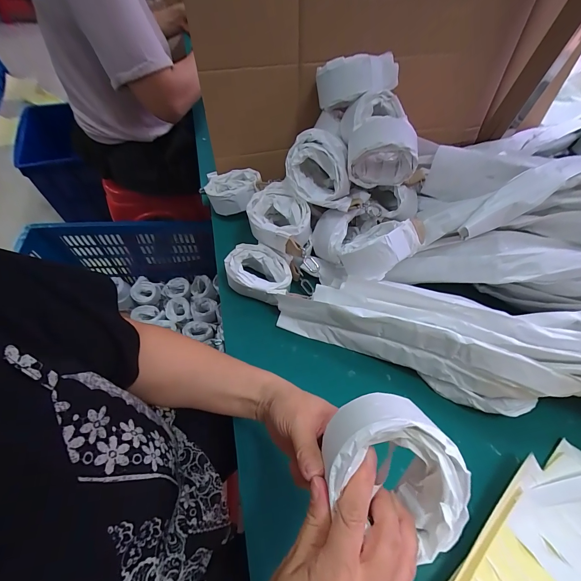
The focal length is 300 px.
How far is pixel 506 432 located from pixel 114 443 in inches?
18.37

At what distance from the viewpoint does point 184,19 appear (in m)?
0.83

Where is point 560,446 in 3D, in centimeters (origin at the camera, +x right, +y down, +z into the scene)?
(35.8, 20.8, 39.6)

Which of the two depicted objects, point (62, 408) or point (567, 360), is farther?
point (567, 360)

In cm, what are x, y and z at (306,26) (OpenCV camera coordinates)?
(2.3, -37.9, 43.2)

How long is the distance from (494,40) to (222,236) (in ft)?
2.03

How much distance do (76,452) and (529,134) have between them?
0.95 meters

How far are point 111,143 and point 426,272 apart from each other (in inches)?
33.59

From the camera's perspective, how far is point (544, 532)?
34.5 cm

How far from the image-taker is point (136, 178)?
0.90 m

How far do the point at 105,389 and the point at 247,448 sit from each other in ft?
0.72

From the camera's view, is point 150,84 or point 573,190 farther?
point 150,84

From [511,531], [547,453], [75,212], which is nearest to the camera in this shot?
[511,531]

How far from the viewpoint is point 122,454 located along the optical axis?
8.90 inches

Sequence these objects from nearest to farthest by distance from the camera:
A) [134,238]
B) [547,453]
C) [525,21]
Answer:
[547,453] → [525,21] → [134,238]

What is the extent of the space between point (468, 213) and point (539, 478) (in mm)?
348

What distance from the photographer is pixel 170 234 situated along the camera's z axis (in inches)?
40.01

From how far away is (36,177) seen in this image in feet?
4.35

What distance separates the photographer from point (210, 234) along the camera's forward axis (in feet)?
3.34

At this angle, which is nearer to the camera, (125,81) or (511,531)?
(511,531)

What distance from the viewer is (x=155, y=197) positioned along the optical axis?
3.130ft

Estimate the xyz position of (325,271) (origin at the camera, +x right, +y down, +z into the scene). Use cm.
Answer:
(5.9, -3.2, 50.2)

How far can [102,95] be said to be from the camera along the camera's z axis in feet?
2.34
